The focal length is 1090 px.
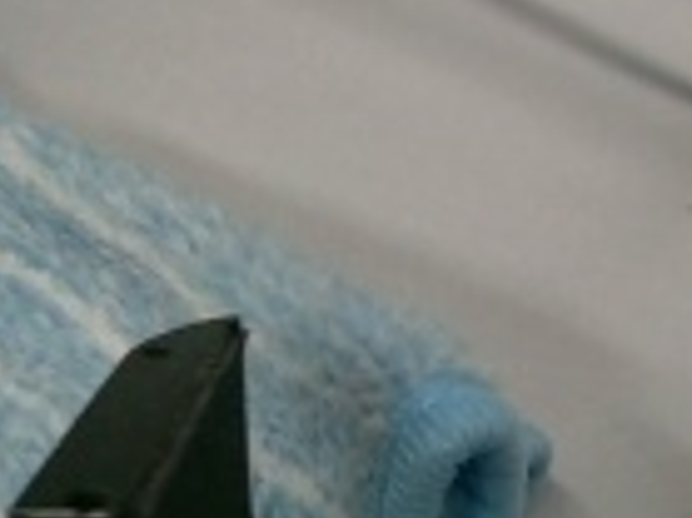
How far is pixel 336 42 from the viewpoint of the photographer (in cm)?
18.9

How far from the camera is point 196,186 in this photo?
0.179 metres

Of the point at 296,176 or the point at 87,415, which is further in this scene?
the point at 296,176

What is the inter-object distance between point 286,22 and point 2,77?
0.057m

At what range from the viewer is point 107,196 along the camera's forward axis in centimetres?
16.2

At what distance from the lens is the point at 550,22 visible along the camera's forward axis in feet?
0.579

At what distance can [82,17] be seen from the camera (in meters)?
0.215

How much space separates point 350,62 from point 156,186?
0.044 metres

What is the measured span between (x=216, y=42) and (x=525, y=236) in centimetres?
7.5

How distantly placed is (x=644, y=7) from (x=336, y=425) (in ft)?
0.310

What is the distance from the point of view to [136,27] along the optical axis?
0.683 feet

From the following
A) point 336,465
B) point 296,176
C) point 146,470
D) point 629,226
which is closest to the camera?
point 146,470

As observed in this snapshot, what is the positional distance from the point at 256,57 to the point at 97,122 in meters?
0.030

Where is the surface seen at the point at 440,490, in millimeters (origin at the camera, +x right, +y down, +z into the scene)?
(9, 21, 97)

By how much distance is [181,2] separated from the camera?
0.683 ft

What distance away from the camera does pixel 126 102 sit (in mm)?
197

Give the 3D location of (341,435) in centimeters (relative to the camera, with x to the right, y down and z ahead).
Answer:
(0.0, 1.9, 11.4)

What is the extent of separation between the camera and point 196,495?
0.078m

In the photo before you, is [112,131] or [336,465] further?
[112,131]

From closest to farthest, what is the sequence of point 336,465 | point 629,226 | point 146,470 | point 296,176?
point 146,470 < point 336,465 < point 629,226 < point 296,176

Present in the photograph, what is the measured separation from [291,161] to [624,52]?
0.181 feet

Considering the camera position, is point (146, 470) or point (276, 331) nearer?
point (146, 470)

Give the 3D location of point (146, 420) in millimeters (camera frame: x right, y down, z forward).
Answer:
(-14, 12, 79)
